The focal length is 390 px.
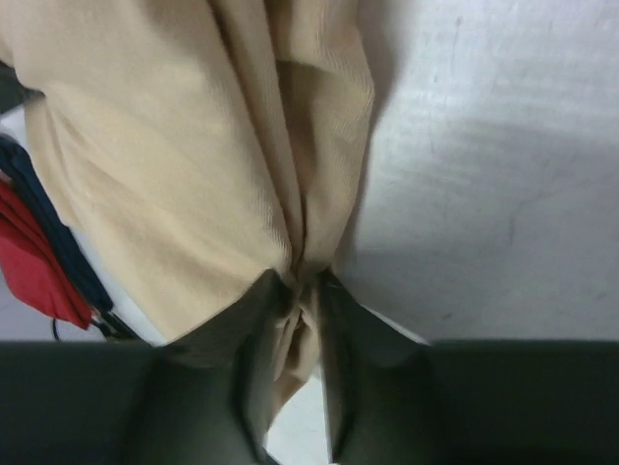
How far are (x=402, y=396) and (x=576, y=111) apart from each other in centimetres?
6.2

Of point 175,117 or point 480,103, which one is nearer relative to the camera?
point 480,103

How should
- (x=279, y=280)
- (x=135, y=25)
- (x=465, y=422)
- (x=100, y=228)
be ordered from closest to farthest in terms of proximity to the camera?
1. (x=465, y=422)
2. (x=135, y=25)
3. (x=279, y=280)
4. (x=100, y=228)

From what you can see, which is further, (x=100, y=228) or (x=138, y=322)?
(x=138, y=322)

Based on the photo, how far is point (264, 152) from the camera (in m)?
0.11

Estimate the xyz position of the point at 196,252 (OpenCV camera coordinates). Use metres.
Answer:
(-0.049, 0.008, 0.167)

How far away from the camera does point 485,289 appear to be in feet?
0.34

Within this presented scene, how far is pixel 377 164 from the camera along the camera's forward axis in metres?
0.11

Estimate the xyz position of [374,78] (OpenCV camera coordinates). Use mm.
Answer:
(16, -38, 95)

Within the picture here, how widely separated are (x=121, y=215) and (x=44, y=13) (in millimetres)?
92

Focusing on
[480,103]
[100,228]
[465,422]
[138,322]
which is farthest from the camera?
[138,322]

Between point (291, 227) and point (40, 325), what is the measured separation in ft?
2.55

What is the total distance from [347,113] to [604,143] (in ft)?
0.18

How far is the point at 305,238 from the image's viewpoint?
0.418 ft

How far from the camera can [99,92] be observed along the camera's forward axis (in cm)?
14.0

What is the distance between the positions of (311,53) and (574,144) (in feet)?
0.20

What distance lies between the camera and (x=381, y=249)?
0.12 meters

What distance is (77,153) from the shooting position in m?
0.19

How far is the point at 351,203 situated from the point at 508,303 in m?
0.05

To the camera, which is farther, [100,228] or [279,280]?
[100,228]

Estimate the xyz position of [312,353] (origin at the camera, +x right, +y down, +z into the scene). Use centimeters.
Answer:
(0.1, 5.0, 16.1)

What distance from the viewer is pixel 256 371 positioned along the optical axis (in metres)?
0.09

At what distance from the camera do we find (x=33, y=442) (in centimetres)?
2.8
